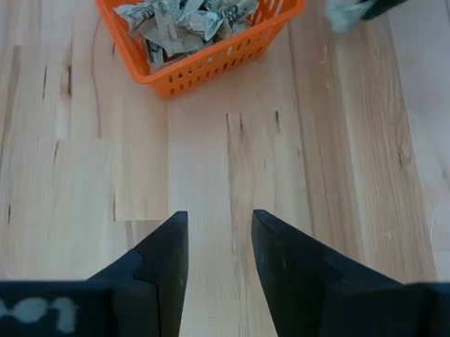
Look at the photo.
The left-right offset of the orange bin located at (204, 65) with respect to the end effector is 0.4 cm to the left.
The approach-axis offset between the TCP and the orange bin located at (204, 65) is 11.2 cm.
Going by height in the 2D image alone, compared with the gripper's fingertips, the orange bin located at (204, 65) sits higher.
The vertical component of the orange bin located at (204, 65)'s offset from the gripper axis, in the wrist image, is 5.3 cm up.
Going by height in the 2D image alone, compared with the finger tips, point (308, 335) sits lower.
